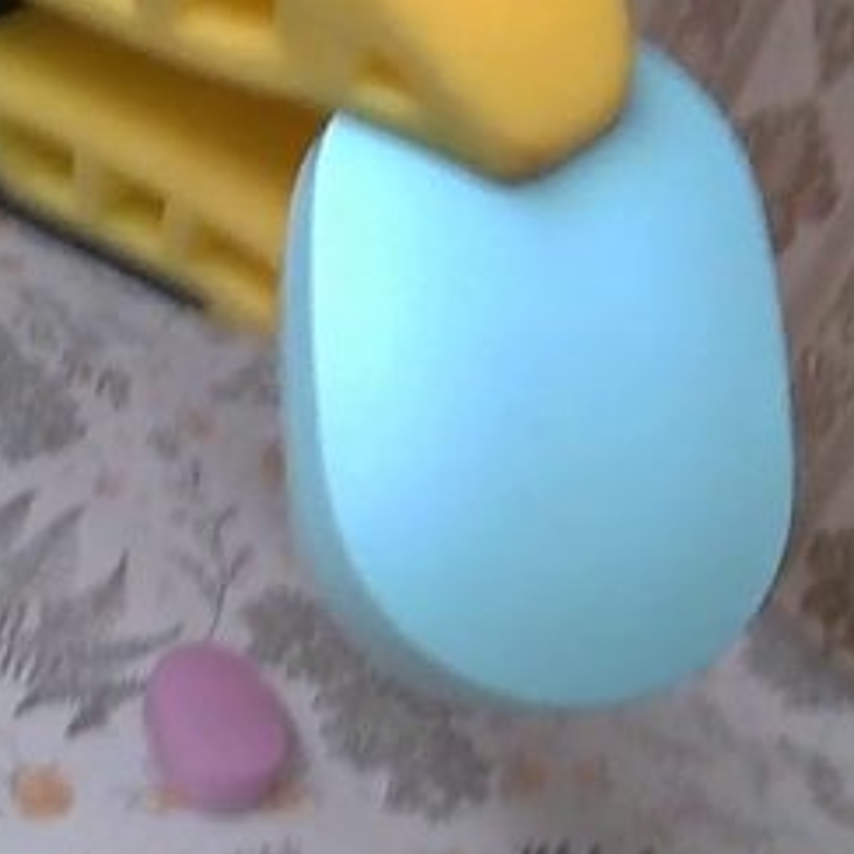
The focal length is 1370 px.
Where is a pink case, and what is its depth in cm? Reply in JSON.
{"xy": [215, 726], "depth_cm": 44.5}
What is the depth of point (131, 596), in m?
0.520
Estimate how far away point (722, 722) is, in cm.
55.6
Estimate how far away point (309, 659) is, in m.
0.520
